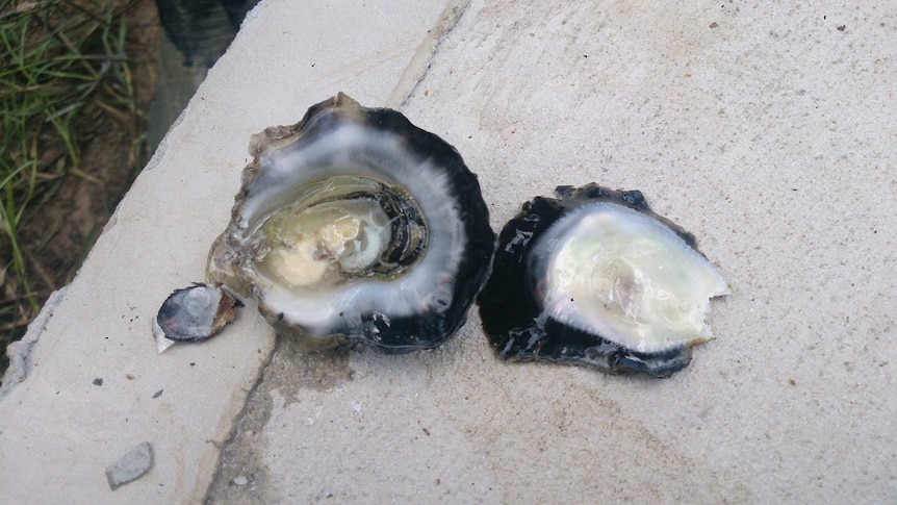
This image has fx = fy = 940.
What is the distance between the camera and the small shell fragment at (x=193, y=314) in centimeters? 34.7 centimeters.
Whats the length of the small shell fragment at (x=193, y=314)
Report lengths in centimeters. 3.2 centimeters.
Edge to edge, how wide is the small shell fragment at (x=193, y=314) in centimeters? 2.0 centimeters.
width of the oyster at (x=356, y=231) in centimeters? 8.9 centimeters.
What depth does the camera see the oyster at (x=356, y=231) at in centimeters? 32.9 centimeters.
